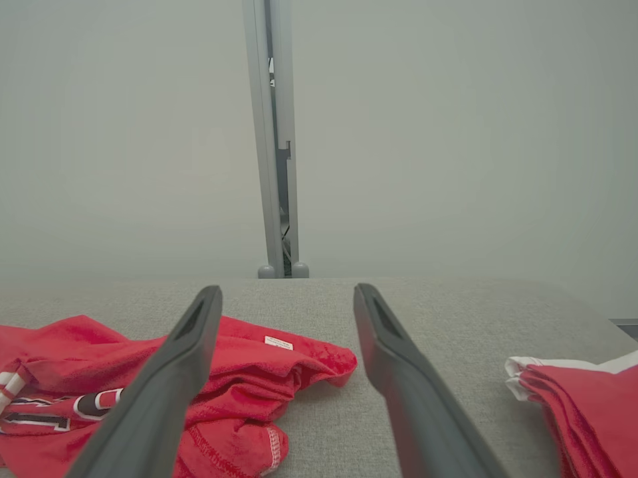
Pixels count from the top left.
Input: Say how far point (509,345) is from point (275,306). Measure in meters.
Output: 0.232 m.
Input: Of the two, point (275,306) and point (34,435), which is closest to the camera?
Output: Point (34,435).
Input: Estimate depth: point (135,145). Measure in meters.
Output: 0.622 m.
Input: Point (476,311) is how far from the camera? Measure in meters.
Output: 0.368 m.
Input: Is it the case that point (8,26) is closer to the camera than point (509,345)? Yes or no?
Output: No.
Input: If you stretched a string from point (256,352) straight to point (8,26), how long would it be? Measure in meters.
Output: 0.753 m.
